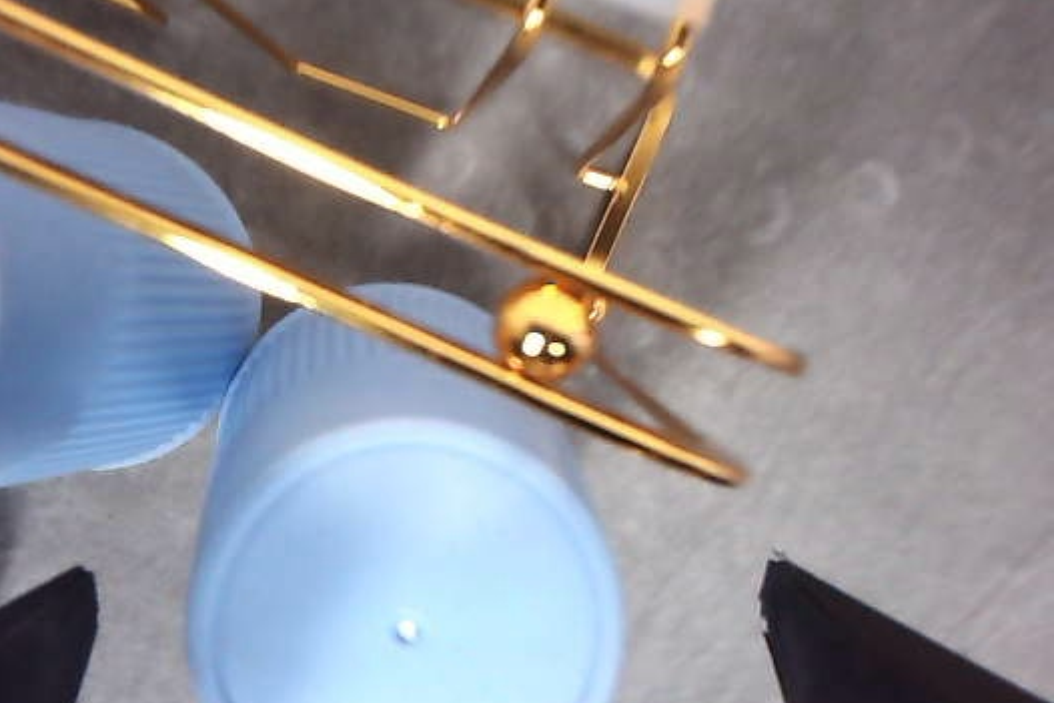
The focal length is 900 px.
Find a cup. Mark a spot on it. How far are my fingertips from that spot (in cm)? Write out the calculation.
Where the fingertips would meet: pixel (435, 594), depth ≈ 12.3 cm
Cup: pixel (405, 601), depth ≈ 11.5 cm
Ahead = object depth - fingertip depth = 11.5 - 12.3 = -0.8 cm
Right of the fingertips ≈ -0.4 cm
Down from the fingertips ≈ -0.1 cm
Straight-line distance = sqrt(ahead^2 + right^2 + down^2) = sqrt((-0.8)^2 + (-0.4)^2 + (-0.1)^2) = 0.9 cm
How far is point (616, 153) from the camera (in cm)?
24.0
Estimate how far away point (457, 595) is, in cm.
11.5
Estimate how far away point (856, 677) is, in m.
0.099
